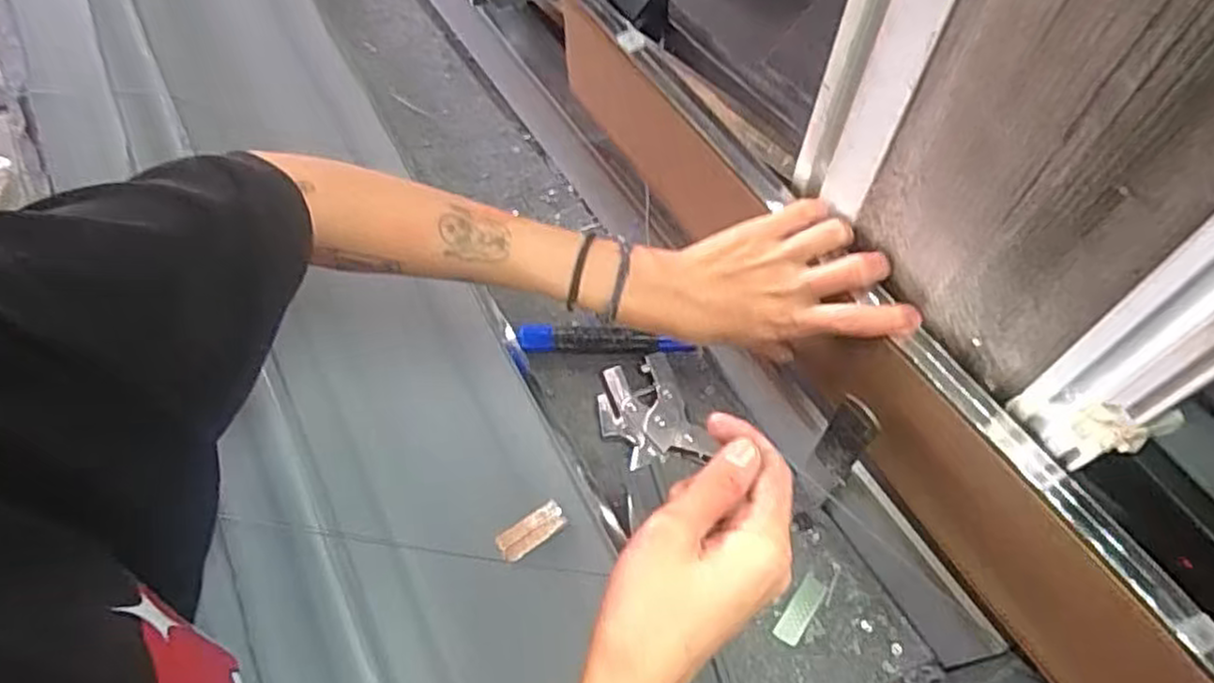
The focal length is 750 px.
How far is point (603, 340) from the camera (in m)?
0.551
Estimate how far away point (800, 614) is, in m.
0.474
